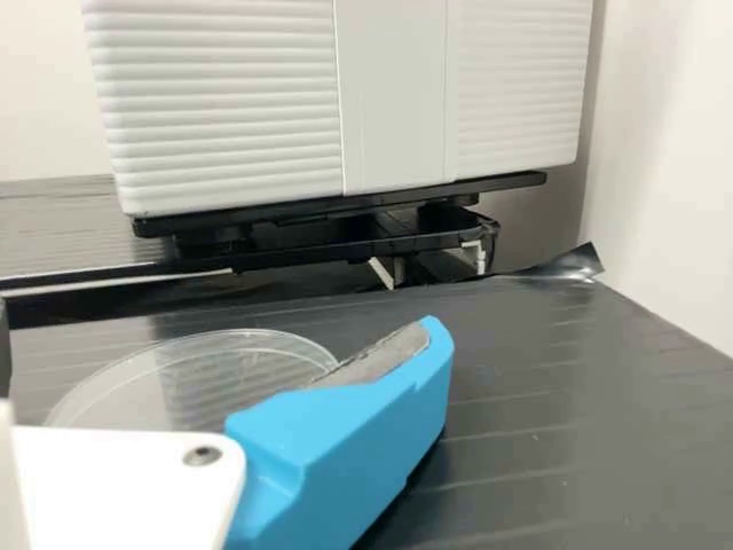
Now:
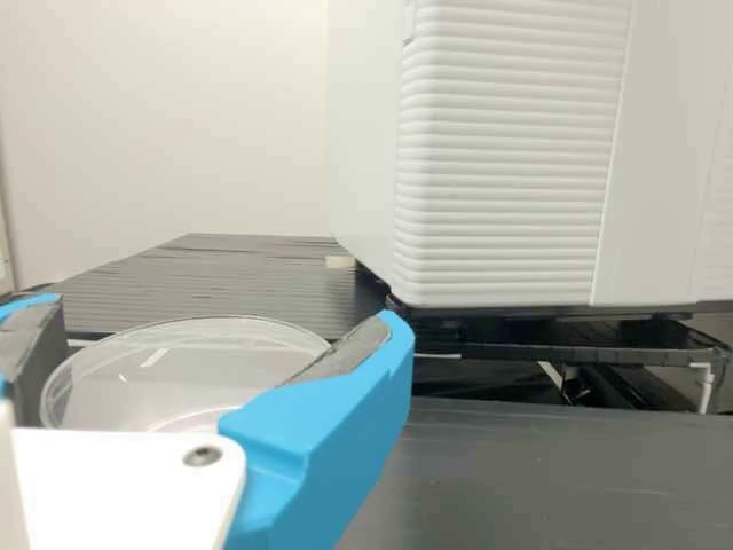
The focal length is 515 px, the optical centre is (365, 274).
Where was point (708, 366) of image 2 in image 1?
[478, 243]
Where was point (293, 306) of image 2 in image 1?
[48, 244]
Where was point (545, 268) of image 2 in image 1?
[285, 158]
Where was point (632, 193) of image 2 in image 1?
[365, 64]
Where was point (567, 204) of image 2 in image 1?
[294, 81]
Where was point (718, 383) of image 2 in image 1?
[491, 257]
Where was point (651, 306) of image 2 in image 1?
[408, 189]
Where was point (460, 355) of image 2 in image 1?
[232, 269]
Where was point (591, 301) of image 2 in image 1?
[344, 192]
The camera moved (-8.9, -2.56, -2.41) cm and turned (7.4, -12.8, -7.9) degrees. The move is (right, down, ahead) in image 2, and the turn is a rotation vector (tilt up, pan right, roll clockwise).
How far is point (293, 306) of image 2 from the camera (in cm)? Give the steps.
Same point in image 1: (48, 244)
Lens distortion: small
With the camera's turn undone = (48, 244) rotated by (-7.4, 12.8, 7.9) degrees = (192, 279)
Parallax in x = 192 - 293 = -101 px
Pixels from centre = 192 - 365 = -173 px
Depth = (focal length * move right - pixels from centre * move ahead) / parallax = (515 * (-8.9) - (-173) * (-2.41)) / (-101) = (-4583.5 - 416.93) / (-101) = -5000.43 / (-101) = 49.5 cm
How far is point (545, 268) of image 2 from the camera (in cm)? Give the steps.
Same point in image 1: (285, 158)
Lens distortion: small
With the camera's turn undone = (285, 158) rotated by (-7.4, 12.8, 7.9) degrees = (413, 225)
Parallax in x = 413 - 545 = -132 px
Pixels from centre = 413 - 365 = 48 px
Depth = (focal length * move right - pixels from centre * move ahead) / parallax = (515 * (-8.9) - 48 * (-2.41)) / (-132) = (-4583.5 - (-115.68)) / (-132) = -4467.82 / (-132) = 33.8 cm
